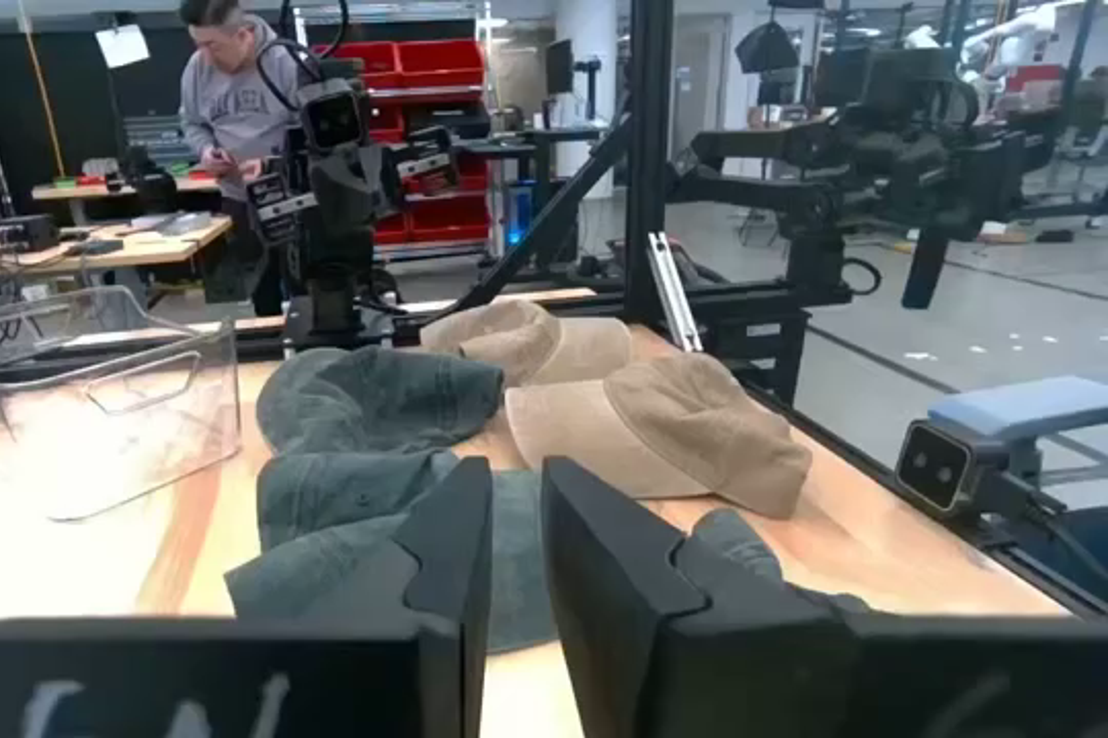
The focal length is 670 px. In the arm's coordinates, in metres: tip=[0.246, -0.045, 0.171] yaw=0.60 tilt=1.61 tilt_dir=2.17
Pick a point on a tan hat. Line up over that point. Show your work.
Tan hat: at (663, 427)
Going straight down, the gripper lands: below the image
Gap right in the image ≈ 0.123 m
Gap up in the image ≈ 0.318 m
Image right, in the arm's axes = (cos(yaw), sin(yaw)) = (cos(0.60), sin(0.60)) = (0.825, 0.565)
Image up, in the arm's axes = (-sin(yaw), cos(yaw)) = (-0.565, 0.825)
Move = gap right · image right + gap up · image up = 0.123 · (0.825, 0.565) + 0.318 · (-0.565, 0.825) = (-0.078, 0.332) m
Target = tip + move = (0.246, -0.045) + (-0.078, 0.332) = (0.168, 0.287) m
Length of the move = √((-0.078)² + 0.332²) = 0.341 m
Lined up to begin with (within 0.02 m)? 0.341 ≥ 0.02, so no
